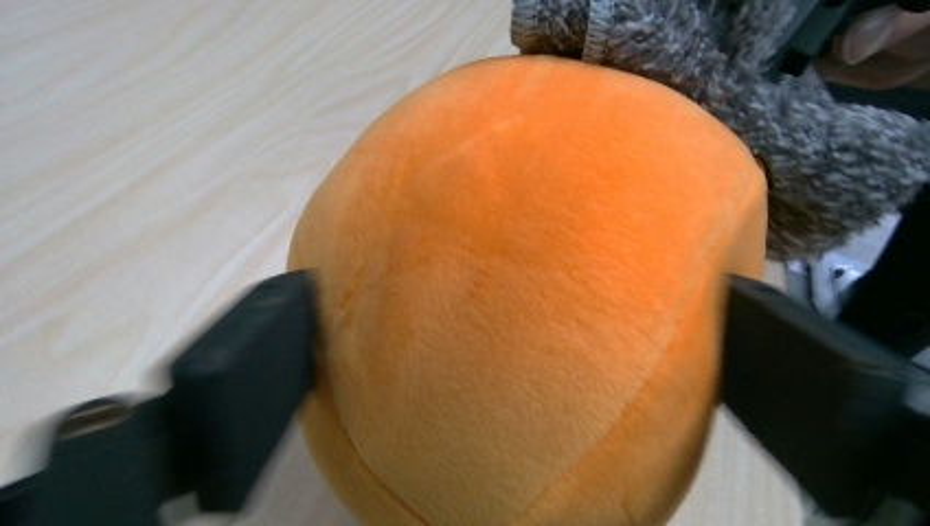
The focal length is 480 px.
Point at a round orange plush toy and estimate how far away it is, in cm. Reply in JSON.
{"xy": [531, 224], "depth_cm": 7.4}
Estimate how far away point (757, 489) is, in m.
0.17
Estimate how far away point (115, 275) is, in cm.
17.4
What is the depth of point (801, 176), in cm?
11.4
